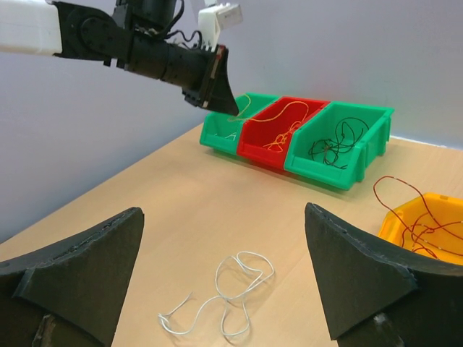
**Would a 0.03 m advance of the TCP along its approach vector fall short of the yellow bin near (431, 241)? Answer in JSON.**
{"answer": true}

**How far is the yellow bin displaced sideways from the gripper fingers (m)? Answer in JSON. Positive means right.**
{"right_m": 0.244}

